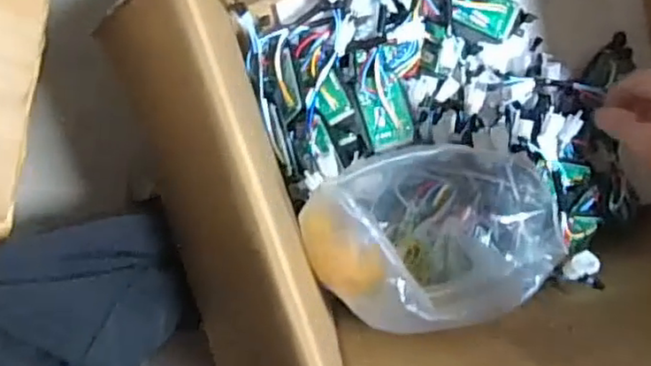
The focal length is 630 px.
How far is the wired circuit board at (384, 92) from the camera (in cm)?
70.5
